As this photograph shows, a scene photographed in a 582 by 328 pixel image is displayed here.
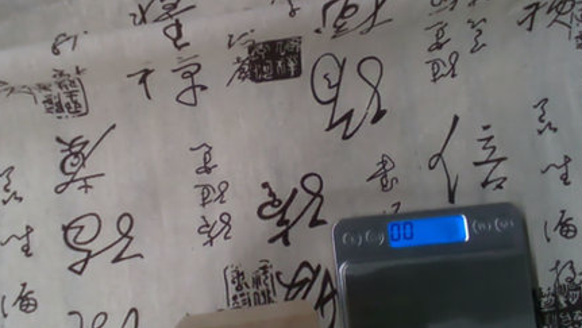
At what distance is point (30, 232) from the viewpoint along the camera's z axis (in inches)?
12.57

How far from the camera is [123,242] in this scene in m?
0.32

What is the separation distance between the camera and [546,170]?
345 millimetres

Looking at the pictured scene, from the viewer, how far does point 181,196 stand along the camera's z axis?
0.33 metres

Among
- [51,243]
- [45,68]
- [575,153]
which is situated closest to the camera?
[45,68]

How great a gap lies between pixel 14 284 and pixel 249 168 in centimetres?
13.9

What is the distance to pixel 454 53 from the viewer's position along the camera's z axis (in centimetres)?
34.6

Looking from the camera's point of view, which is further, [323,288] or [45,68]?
[323,288]

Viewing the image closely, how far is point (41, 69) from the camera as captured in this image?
296mm

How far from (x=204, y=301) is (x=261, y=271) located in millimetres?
34

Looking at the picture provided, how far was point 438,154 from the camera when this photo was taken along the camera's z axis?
34.1 centimetres

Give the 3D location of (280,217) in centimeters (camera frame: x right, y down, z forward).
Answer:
(-0.6, 2.9, 32.9)

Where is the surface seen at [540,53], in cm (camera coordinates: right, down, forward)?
(13.8, -6.1, 35.0)

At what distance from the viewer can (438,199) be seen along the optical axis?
33.8 cm

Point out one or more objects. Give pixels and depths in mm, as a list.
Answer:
- scale (439, 303): 323 mm

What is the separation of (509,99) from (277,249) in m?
0.15

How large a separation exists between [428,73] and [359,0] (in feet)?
0.21

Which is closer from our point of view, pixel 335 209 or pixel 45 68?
pixel 45 68
